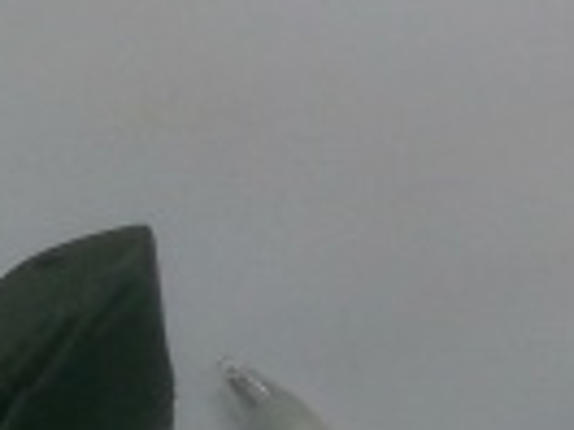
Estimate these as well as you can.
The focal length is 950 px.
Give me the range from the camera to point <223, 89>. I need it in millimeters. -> approx. 274 mm
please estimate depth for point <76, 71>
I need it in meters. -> approx. 0.284 m
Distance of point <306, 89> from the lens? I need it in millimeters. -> approx. 272 mm
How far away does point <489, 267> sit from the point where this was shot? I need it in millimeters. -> approx. 216 mm
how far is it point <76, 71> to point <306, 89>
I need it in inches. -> approx. 2.6 in
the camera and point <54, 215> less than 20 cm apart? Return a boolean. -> false
